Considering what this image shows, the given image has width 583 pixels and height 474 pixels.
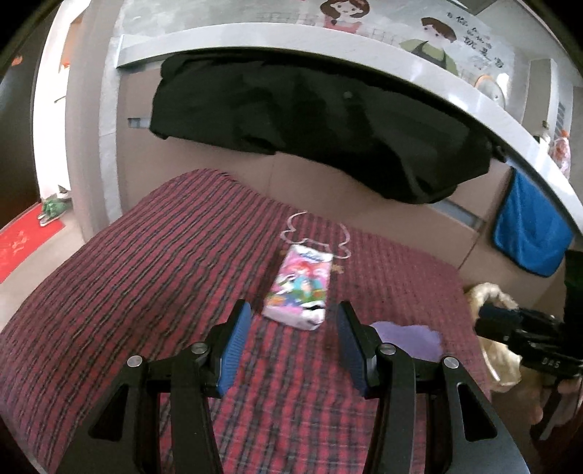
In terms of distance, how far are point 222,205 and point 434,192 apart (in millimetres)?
347

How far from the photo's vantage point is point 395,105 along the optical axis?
259 millimetres

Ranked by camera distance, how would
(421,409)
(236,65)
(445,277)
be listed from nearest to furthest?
1. (421,409)
2. (236,65)
3. (445,277)

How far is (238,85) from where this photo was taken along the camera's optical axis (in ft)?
0.98

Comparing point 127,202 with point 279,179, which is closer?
point 279,179

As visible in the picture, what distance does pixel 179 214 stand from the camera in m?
0.31

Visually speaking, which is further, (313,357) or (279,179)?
(279,179)

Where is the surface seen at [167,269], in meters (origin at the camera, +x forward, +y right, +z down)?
(0.226, -0.143, 0.026)

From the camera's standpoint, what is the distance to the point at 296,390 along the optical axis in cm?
15.4

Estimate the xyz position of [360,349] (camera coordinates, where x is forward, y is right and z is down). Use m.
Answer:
(0.077, 0.026, 0.040)

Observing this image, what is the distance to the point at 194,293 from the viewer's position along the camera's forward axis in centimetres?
21.1

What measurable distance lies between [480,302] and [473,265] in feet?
0.32

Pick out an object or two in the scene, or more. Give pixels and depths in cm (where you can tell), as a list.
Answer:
- clear plastic strip (313,233)
- red floor mat (22,244)
- pink cartoon-printed packet (299,288): 21.7 cm
- blue towel (528,233)
- black garment (310,124): 31.5 cm
- crumpled purple scrap (408,339): 18.1 cm

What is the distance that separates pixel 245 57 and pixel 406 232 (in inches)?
17.17

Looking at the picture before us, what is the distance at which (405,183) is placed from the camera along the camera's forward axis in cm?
29.3

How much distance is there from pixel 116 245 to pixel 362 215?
40.0cm

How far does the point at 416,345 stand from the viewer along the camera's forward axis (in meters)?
0.18

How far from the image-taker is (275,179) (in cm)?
40.5
